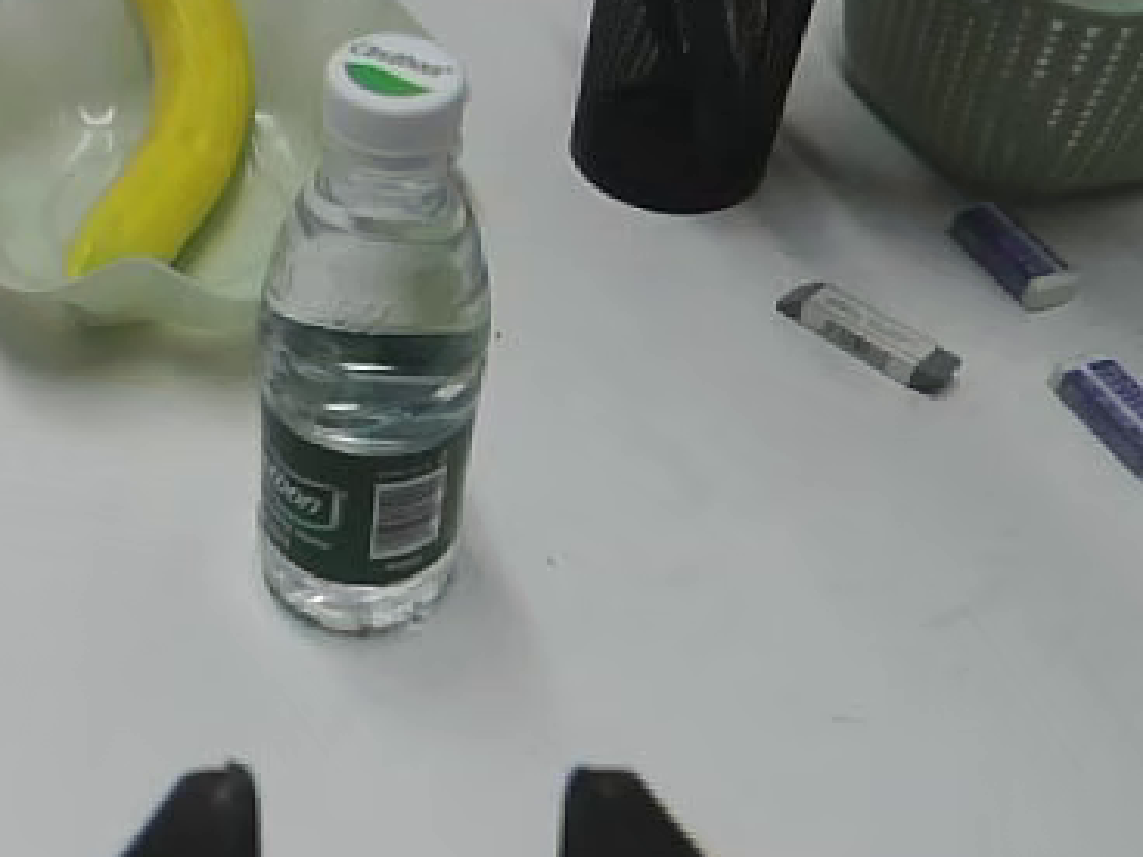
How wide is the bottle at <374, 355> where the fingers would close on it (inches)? 2.2 inches.
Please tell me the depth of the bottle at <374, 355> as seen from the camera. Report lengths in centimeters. 36.2 centimeters.
